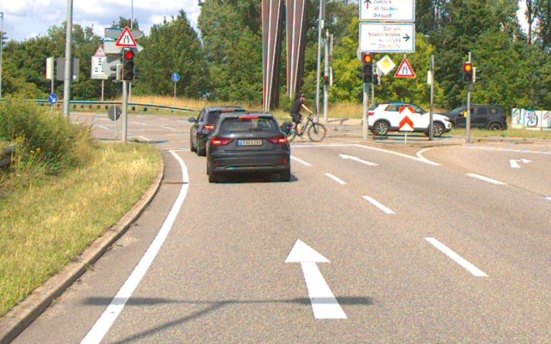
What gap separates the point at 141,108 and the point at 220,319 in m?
68.5

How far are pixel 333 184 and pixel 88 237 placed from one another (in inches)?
396

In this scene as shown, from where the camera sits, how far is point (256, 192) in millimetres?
19689

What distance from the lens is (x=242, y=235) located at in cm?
1340

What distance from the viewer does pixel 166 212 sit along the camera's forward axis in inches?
631

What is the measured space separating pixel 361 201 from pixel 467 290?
27.8 feet

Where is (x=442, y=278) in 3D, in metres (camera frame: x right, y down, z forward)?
(1.53, 0.94, 10.02)

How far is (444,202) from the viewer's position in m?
17.7

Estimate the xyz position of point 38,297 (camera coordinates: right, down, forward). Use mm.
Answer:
(-1810, 910, 8484)

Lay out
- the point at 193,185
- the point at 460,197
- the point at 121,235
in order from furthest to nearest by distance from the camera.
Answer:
1. the point at 193,185
2. the point at 460,197
3. the point at 121,235

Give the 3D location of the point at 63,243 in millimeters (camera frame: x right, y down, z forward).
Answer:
(-2119, 676, 11047)

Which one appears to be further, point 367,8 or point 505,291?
point 367,8

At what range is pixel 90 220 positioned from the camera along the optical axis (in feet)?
43.5

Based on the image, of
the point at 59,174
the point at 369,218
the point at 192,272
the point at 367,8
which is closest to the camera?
the point at 192,272

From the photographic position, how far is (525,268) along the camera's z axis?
10.5m

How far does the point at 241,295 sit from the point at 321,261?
2.03 metres

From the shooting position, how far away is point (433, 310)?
27.4 feet

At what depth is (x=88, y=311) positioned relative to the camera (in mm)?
8299

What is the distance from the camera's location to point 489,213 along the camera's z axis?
15948 millimetres

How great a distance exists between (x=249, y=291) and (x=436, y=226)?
532cm

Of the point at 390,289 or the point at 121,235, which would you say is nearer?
the point at 390,289

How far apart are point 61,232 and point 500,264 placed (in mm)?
4715

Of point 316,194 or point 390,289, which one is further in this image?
point 316,194
